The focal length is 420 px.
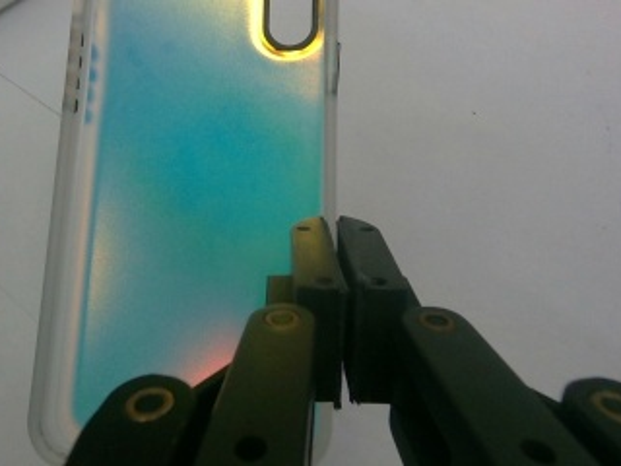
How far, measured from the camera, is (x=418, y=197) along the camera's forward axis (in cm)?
22.7

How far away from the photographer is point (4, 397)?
183mm

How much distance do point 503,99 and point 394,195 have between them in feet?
0.321

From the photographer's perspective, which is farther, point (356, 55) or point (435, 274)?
point (356, 55)

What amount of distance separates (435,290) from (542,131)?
12.1 cm

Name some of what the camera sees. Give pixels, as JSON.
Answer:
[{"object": "translucent turquoise phone case", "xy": [202, 204]}]

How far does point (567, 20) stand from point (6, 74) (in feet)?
1.249

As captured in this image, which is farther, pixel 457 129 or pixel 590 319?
pixel 457 129

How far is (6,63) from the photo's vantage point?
0.918ft

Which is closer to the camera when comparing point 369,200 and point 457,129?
point 369,200

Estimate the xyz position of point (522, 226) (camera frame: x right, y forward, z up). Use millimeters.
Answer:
(108, 219, 4)

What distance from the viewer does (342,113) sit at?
0.837 ft

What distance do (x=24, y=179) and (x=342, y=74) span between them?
0.202 meters

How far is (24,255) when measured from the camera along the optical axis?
0.704ft

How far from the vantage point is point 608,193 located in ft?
0.747

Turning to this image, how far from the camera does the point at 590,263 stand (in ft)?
0.688

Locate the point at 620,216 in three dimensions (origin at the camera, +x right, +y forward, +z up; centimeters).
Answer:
(15.8, 22.1, 0.8)

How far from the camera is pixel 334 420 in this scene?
0.178m
